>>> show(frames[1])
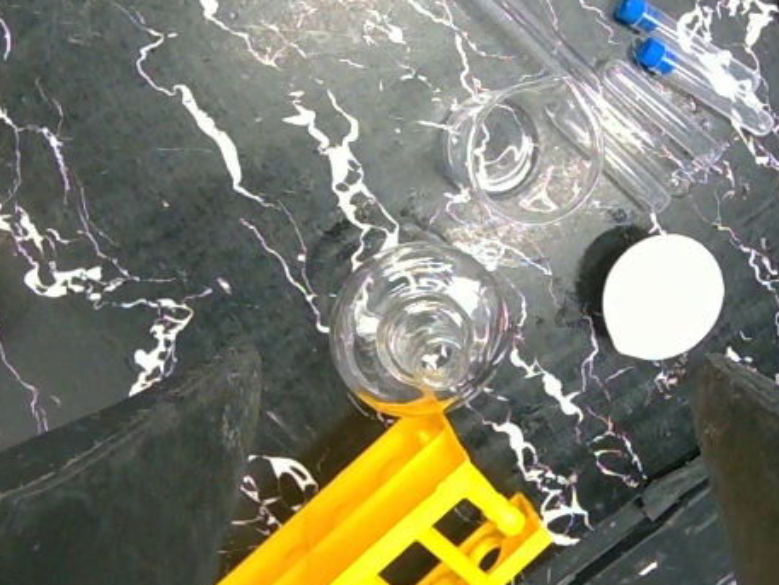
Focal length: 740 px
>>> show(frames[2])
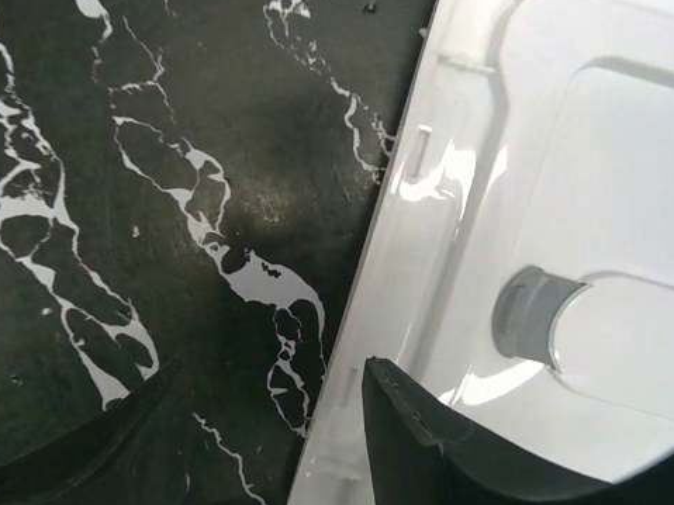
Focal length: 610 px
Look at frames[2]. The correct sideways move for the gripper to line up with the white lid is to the right.
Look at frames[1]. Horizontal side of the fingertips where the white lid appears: right
